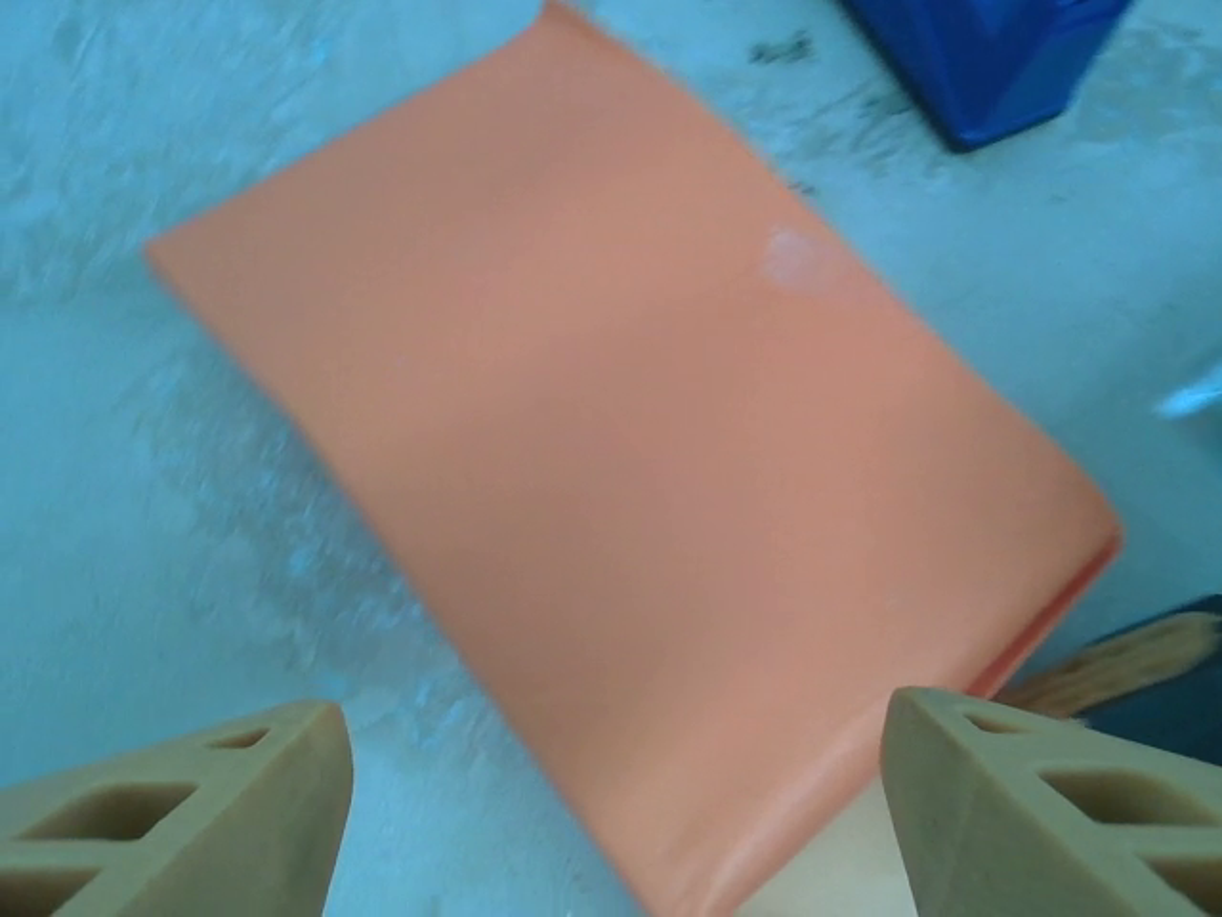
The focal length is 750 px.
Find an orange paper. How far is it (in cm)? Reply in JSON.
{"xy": [697, 495], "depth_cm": 17.8}
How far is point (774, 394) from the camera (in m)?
0.19
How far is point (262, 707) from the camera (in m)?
0.22
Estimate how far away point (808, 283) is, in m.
0.20
